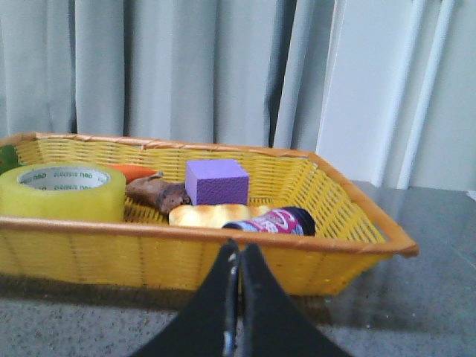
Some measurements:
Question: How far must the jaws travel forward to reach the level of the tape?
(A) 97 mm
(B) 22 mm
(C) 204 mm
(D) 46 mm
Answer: (C) 204 mm

